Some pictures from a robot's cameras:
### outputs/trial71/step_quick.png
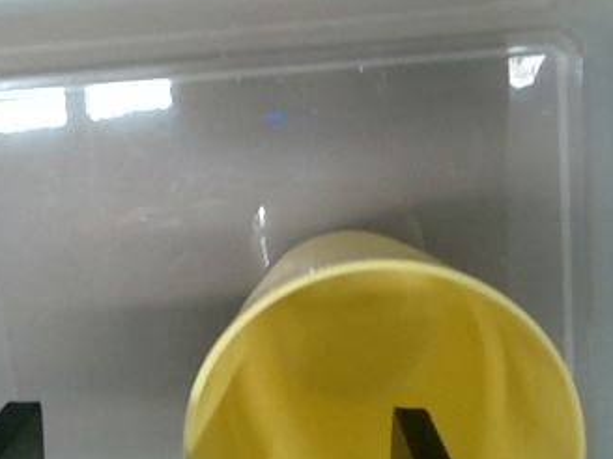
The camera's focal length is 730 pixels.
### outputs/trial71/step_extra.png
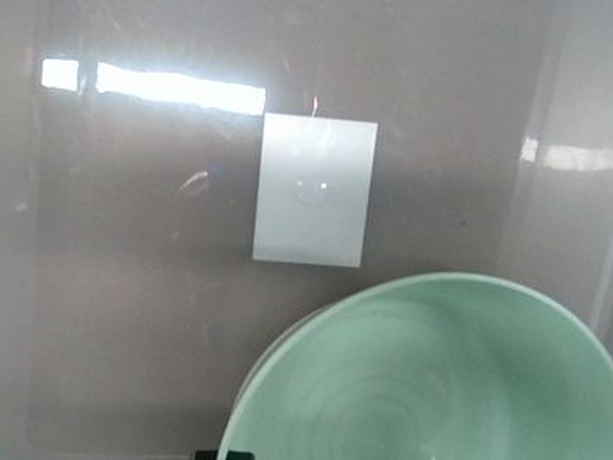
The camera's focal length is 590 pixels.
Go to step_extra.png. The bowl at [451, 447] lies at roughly 20.0 cm from the camera.
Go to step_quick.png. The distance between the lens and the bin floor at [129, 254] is 22.3 cm.
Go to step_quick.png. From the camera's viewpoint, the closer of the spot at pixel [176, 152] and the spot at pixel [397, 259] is the spot at pixel [397, 259].
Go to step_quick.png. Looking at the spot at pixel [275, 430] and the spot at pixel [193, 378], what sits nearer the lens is the spot at pixel [275, 430].
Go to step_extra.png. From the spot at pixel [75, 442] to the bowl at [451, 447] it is 13.0 cm.
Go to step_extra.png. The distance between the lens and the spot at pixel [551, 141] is 19.8 cm.
